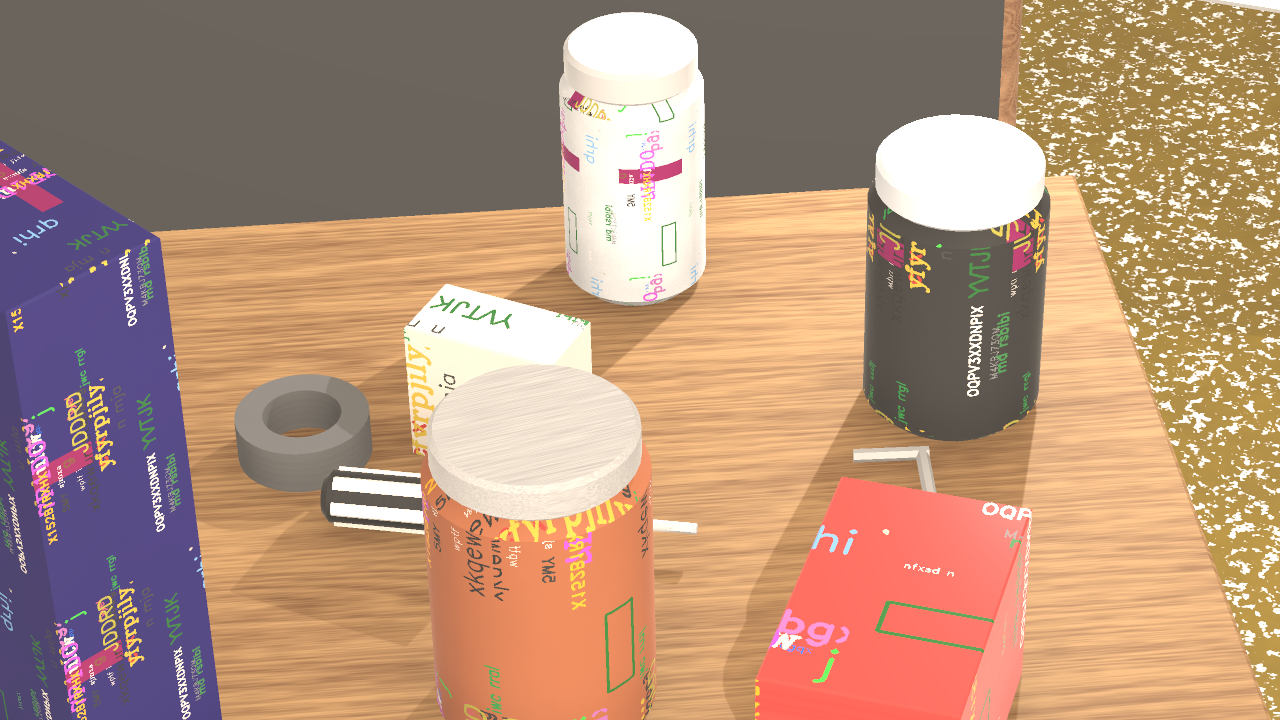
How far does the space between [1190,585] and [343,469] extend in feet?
1.087

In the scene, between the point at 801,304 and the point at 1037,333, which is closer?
the point at 1037,333

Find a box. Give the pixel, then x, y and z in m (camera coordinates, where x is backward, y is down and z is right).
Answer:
[903,611], at (-1.091, 0.086, 0.090)

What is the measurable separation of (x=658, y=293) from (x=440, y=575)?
29.0 cm

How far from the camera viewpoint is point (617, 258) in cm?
136.2

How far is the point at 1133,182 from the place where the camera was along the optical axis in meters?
2.693

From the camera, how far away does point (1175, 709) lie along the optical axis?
1164mm

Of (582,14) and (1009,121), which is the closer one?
(582,14)

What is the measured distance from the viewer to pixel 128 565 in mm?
1084

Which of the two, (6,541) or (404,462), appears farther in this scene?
(404,462)

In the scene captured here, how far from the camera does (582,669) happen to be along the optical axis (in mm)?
1118

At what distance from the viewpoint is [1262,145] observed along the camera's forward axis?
273.7 centimetres

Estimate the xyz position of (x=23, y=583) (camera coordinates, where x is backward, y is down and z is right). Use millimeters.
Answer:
(-1076, 75, -207)

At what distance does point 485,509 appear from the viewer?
108.2 cm

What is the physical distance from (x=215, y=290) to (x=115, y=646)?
329 mm

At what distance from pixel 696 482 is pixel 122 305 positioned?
12.57 inches

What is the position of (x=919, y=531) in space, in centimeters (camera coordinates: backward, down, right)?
(-112.7, 6.0, 9.8)

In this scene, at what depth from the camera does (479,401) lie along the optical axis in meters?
1.114
